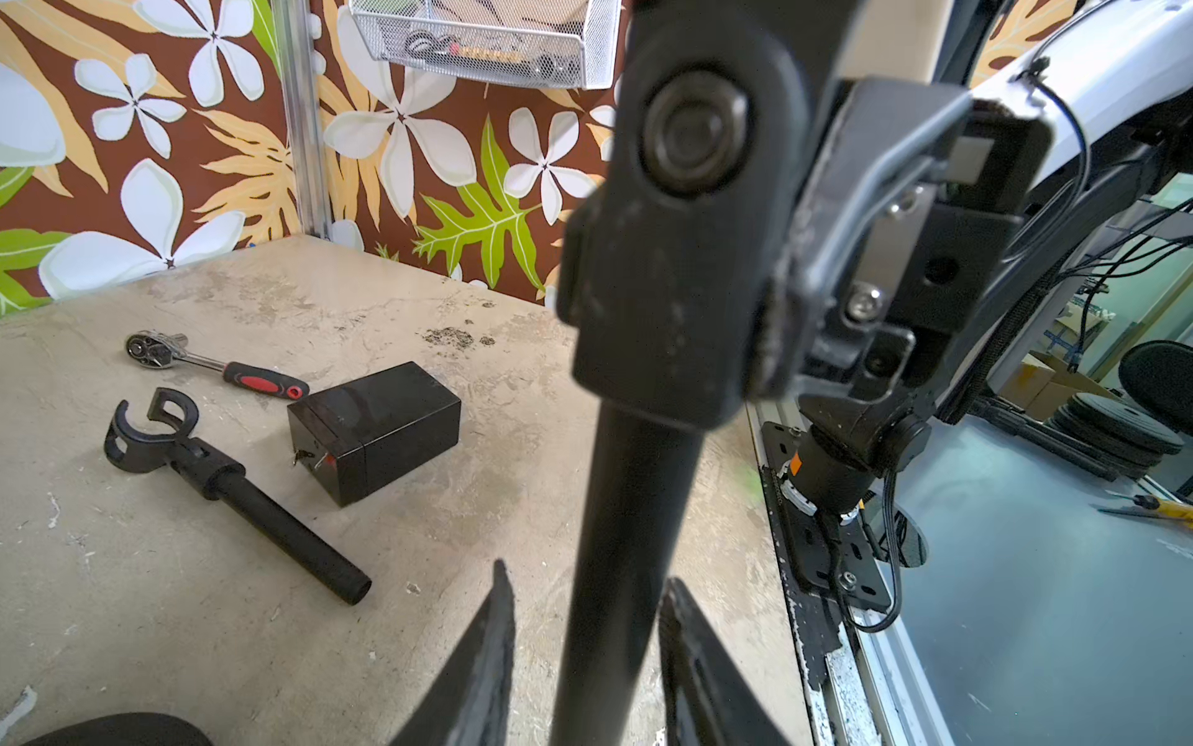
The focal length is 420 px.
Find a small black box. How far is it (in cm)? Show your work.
Position in the image: (374, 426)
Edge pixels: (354, 379), (401, 475)
Span in pixels = √((401 - 354)² + (475 - 379)²) = 107 px
Real span ≈ 8.0 cm
Depth = focal length · real span / span in pixels = 420 · 8.0 / 107 = 31.4 cm
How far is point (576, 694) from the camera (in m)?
0.073
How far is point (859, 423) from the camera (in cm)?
32.4
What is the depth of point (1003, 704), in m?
0.283
